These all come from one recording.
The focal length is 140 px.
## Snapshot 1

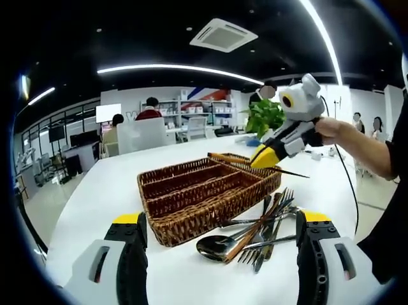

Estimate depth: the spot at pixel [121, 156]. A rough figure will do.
Depth: 0.81 metres.
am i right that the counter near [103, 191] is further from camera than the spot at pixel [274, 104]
no
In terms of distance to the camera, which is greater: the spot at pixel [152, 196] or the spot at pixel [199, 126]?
Probably the spot at pixel [199, 126].
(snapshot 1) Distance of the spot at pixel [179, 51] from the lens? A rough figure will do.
2.20 metres or so.
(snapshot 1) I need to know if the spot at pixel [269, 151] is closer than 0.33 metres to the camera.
yes
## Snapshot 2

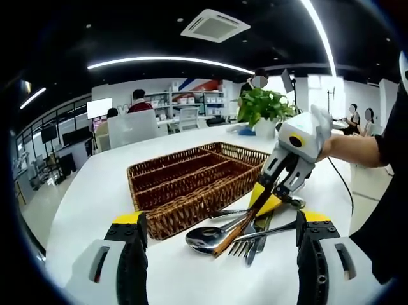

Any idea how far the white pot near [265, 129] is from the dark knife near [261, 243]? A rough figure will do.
I get 0.68 metres.
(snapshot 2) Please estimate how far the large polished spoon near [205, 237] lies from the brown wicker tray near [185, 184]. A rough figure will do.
Straight line: 0.14 metres.
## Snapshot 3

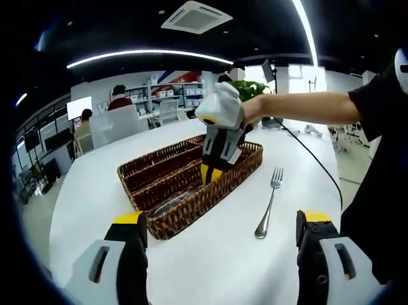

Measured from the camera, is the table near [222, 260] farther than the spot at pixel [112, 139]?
no
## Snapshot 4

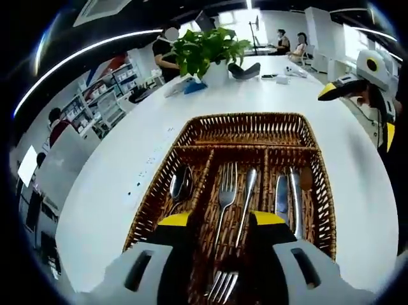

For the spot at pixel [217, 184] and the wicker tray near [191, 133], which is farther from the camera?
The wicker tray near [191, 133].
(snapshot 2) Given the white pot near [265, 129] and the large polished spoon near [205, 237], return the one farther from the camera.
The white pot lies farther out.
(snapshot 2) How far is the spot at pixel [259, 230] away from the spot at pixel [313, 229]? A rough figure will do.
0.14 metres or so.
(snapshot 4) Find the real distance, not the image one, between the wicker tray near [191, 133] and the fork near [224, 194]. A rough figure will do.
0.16 metres
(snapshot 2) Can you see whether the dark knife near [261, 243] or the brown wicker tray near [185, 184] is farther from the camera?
That would be the brown wicker tray.
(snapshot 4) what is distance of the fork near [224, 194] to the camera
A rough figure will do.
Depth: 0.20 metres.
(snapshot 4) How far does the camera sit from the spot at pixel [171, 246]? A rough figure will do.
It's 0.06 metres away.
